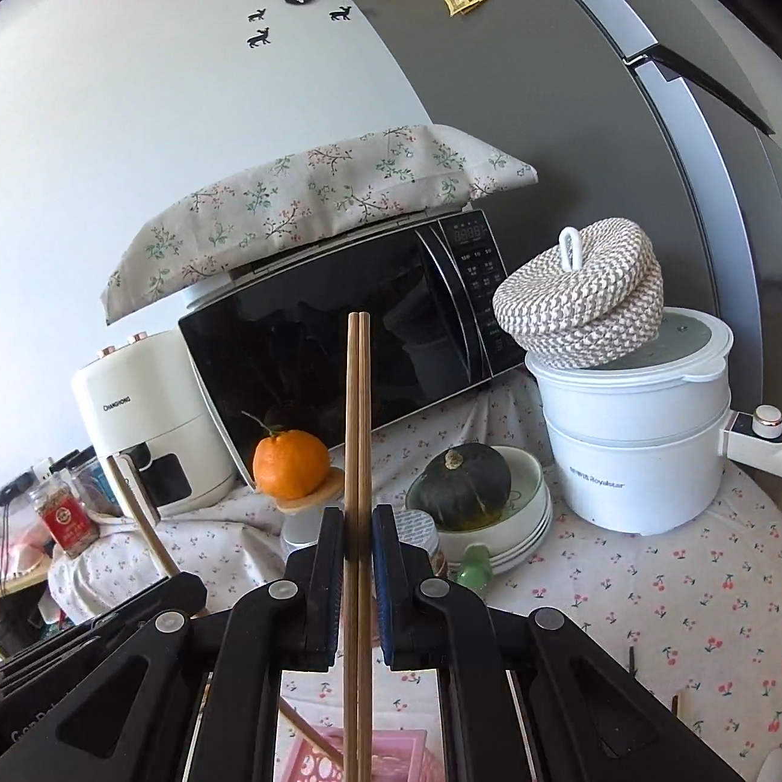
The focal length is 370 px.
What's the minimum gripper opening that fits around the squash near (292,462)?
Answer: 8.2 cm, roughly.
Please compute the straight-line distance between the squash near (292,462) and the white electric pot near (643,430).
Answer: Around 32.5 cm, point to point.
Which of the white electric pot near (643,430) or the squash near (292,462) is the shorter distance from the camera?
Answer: That would be the white electric pot.
